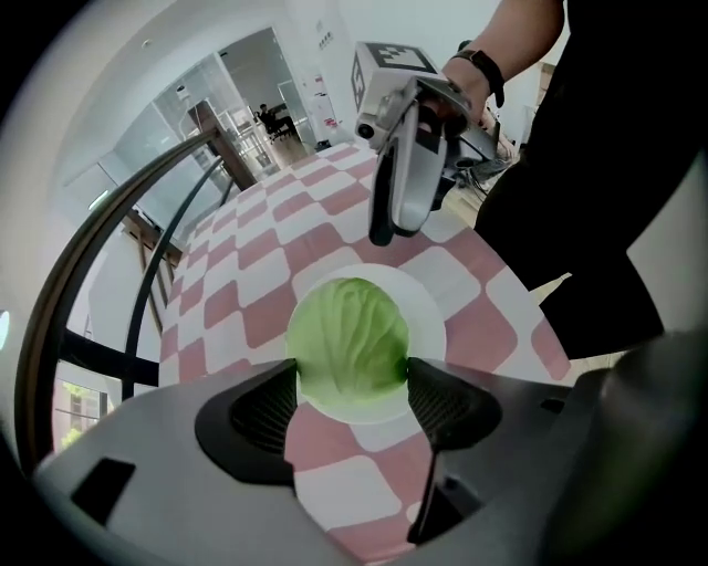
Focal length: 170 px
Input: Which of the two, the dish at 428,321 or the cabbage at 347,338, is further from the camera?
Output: The dish
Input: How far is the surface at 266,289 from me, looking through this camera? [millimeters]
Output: 213 mm
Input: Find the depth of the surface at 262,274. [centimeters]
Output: 22.8 cm
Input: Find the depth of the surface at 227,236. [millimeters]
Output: 317 mm
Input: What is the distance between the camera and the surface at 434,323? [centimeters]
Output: 13.7 cm
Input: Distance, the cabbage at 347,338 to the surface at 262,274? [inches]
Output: 7.8 in
